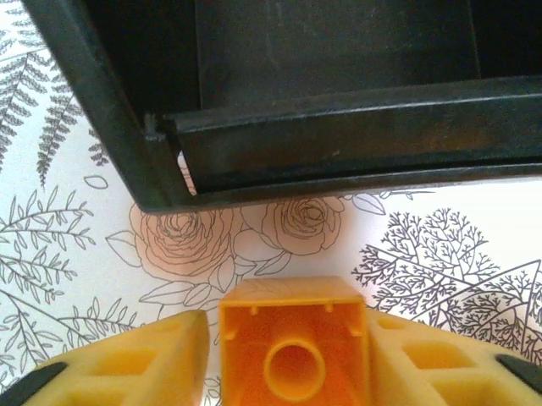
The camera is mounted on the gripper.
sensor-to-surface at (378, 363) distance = 7.2 centimetres
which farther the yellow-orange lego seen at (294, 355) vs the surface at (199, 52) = The surface at (199, 52)
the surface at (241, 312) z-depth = 7.4 centimetres
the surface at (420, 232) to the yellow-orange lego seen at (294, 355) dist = 6.3 centimetres
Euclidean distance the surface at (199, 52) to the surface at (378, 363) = 11.3 centimetres
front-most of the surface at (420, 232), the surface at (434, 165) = The surface at (434, 165)
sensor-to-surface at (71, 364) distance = 6.3 centimetres
